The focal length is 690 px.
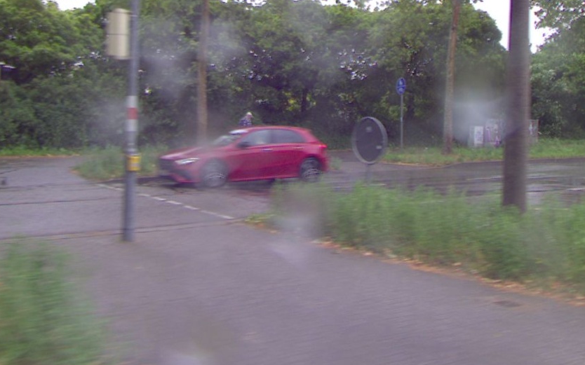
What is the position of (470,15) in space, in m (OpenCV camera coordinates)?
(8.17, -7.37, 31.49)

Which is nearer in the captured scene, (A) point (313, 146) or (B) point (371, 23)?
(A) point (313, 146)

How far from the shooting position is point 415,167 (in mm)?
24241

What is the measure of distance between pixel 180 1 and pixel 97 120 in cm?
570

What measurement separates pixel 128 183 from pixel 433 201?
12.8 feet

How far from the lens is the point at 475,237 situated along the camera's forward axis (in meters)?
7.12

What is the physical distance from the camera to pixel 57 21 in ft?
83.5

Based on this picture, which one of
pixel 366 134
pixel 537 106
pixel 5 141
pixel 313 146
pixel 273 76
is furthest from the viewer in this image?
pixel 537 106

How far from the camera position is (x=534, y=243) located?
7.31m

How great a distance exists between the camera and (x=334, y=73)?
2811 cm

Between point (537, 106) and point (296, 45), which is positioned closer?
point (296, 45)

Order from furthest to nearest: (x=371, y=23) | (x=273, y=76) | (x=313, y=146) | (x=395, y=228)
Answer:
1. (x=273, y=76)
2. (x=371, y=23)
3. (x=313, y=146)
4. (x=395, y=228)

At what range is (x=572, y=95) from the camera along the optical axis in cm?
4032

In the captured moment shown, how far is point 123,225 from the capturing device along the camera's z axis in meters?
8.96

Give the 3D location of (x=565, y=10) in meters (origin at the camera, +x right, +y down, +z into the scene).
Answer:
(11.84, -7.20, 29.73)

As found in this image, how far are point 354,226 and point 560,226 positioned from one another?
8.77 feet

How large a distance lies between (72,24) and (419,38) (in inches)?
590

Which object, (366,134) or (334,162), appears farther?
(334,162)

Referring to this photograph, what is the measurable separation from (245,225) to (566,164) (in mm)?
21366

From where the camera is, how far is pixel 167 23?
22124 mm

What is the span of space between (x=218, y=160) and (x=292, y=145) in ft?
6.98

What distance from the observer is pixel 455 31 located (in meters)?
31.0

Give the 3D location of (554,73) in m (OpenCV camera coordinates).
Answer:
(14.90, -6.00, 39.43)
